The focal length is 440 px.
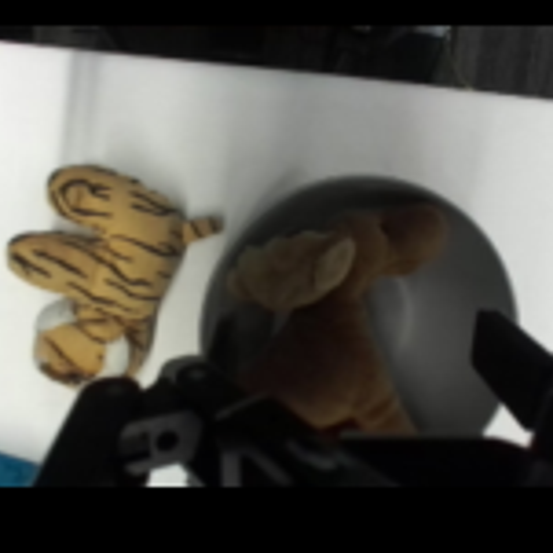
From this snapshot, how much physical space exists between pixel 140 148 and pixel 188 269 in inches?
3.41

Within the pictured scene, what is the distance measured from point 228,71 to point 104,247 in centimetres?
14.6

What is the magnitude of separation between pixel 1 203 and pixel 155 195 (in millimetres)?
115

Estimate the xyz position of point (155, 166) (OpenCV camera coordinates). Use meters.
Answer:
(-0.081, -0.074, 0.294)

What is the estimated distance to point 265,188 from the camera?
0.298 metres

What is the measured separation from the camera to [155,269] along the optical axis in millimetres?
260

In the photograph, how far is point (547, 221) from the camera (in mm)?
309

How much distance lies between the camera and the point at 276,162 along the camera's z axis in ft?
0.978

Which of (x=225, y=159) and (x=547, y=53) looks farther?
(x=547, y=53)

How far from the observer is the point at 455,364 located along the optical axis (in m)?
0.285

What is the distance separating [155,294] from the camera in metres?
0.271

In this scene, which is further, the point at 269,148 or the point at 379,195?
the point at 269,148

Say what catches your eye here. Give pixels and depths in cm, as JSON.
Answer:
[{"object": "grey bowl", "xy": [441, 302], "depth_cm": 29.4}, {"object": "tan striped plush toy", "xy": [97, 265], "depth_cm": 24.2}, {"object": "deer", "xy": [309, 327], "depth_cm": 23.1}]

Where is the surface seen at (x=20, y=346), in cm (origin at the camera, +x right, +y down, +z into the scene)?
(-17.0, 4.6, 29.6)

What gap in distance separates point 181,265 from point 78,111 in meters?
0.122

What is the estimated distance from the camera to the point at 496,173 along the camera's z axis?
0.305 metres

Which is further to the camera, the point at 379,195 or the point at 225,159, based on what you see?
the point at 225,159

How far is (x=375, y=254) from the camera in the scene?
0.238 m
